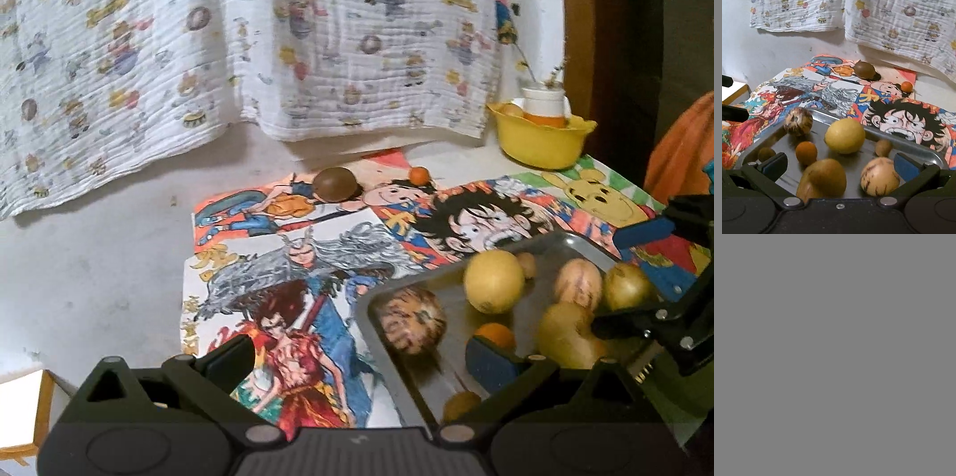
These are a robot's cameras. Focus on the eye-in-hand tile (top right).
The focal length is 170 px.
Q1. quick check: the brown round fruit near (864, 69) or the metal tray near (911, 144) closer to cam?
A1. the metal tray

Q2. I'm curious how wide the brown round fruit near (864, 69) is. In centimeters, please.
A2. approx. 6.8 centimetres

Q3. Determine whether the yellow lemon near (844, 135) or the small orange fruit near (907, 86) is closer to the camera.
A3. the yellow lemon

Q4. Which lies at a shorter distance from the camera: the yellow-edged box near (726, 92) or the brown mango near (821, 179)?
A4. the brown mango

